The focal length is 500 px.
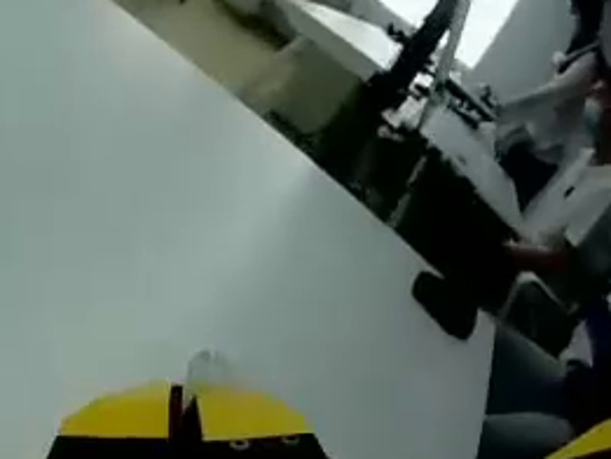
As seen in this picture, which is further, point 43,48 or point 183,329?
point 43,48

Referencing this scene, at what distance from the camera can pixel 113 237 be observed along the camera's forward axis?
353 mm

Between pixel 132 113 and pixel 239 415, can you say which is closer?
pixel 239 415

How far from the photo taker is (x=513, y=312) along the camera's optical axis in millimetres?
1568

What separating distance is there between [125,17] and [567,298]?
5.180 ft

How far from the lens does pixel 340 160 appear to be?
3.137 ft

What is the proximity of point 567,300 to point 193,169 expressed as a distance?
1.512 meters

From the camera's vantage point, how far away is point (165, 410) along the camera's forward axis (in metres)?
0.093

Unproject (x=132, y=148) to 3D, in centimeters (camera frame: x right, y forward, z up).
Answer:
(-16.7, 45.5, 7.7)

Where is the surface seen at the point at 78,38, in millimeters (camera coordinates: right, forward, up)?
(-288, 557, 245)

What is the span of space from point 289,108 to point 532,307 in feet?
6.319

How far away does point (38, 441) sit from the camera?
21.1cm

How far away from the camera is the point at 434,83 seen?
0.756 m

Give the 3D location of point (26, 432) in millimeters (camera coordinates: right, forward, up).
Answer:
(-133, 210, -110)

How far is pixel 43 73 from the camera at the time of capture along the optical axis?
448mm

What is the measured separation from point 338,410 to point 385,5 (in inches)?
181.05

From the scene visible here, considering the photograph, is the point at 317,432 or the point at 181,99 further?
the point at 181,99

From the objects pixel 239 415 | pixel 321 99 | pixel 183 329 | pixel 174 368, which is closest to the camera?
pixel 239 415

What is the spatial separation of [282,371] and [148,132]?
0.285 metres

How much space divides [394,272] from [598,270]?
124.4cm

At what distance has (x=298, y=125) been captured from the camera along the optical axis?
9.700 ft

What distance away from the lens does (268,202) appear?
0.538 m

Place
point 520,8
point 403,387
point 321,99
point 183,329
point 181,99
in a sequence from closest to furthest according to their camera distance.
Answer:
1. point 183,329
2. point 403,387
3. point 181,99
4. point 321,99
5. point 520,8
